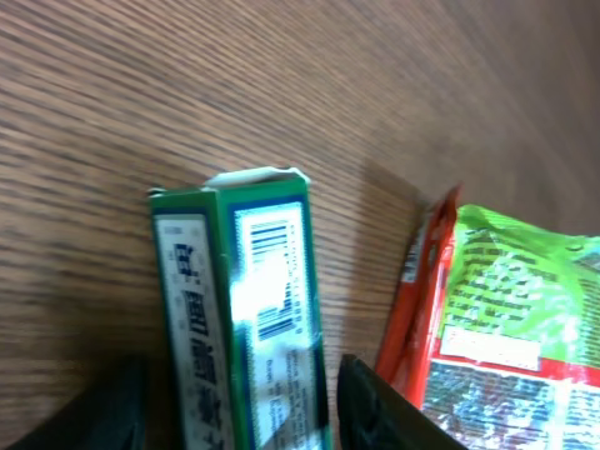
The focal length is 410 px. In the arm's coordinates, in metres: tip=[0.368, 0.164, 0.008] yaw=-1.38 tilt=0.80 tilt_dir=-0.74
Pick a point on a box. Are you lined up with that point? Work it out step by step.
Box: at (233, 224)
Going straight down, the gripper lands at: (240, 373)
Offset right in the picture ≈ -0.014 m
Offset up in the picture ≈ 0.034 m
Picture right, in the arm's axes = (cos(yaw), sin(yaw)) = (cos(-1.38), sin(-1.38)) = (0.190, -0.982)
Picture up, in the arm's axes = (-sin(yaw), cos(yaw)) = (0.982, 0.190)
Move = offset right × picture right + offset up × picture up = -0.014 × (0.190, -0.982) + 0.034 × (0.982, 0.190) = (0.031, 0.020) m
Goal = tip + move = (0.368, 0.164) + (0.031, 0.020) = (0.399, 0.184) m
Length of the move = √(0.031² + 0.020²) = 0.037 m
Lined up (within 0.02 m)? 0.037 ≥ 0.02, so no
